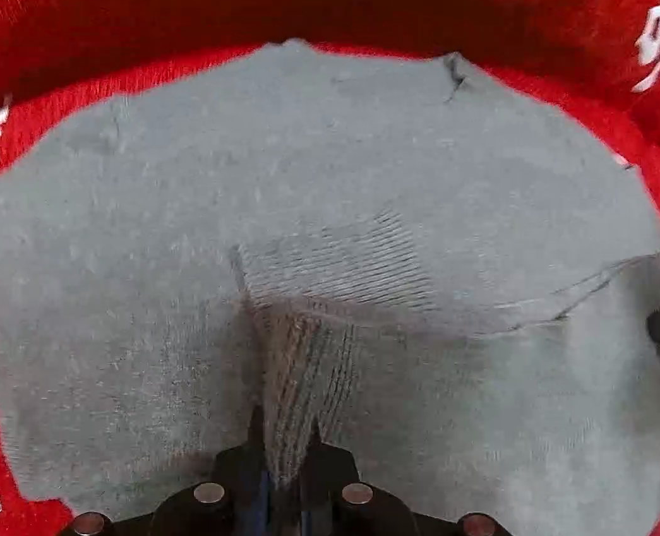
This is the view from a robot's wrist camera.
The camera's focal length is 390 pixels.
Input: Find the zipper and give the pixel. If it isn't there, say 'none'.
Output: none
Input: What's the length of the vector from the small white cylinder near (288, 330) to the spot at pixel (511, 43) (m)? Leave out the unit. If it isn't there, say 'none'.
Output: none
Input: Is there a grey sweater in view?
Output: yes
